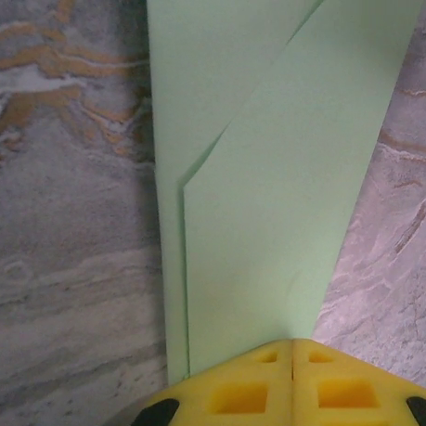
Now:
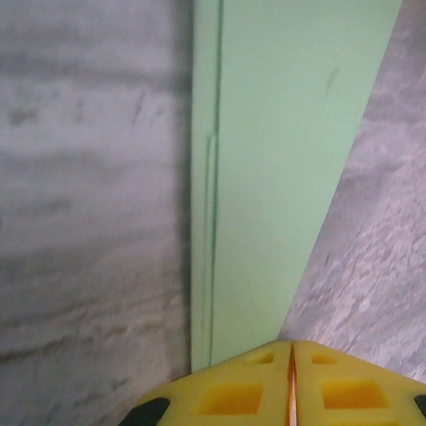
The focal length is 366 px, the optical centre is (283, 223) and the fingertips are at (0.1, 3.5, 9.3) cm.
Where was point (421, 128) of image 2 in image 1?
[377, 287]
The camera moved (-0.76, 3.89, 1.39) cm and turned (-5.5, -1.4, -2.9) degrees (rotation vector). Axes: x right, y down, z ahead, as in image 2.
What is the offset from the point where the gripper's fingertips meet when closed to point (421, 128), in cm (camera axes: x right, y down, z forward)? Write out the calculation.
Same point in image 1: (377, 287)
Lens distortion: small
With the camera's turn undone = (377, 287) rotated by (5.5, 1.4, 2.9) degrees = (383, 256)
Shift in y = 256 - 128 = 128 px
Pixels from centre = 256 - 223 = 33 px
Depth = (focal length * move down - pixels from centre * move ahead) / shift = (366 * 3.89 - 33 * 1.39) / 128 = (1423.74 - 45.87) / 128 = 1377.87 / 128 = 10.8 cm
Right of the camera = (x - centre x) * depth / focal length = (421 - 283) * 10.8 / 366 = 4.1 cm
Down from the camera = (y - centre y) * depth / focal length = (128 - 223) * 10.8 / 366 = -2.8 cm
From the fingertips = (right, down, depth) - fingertips = (4.1, -2.8, 10.8) - (0.1, 3.5, 9.3) = (4.0, -6.3, 1.5) cm
Between the fingers? no
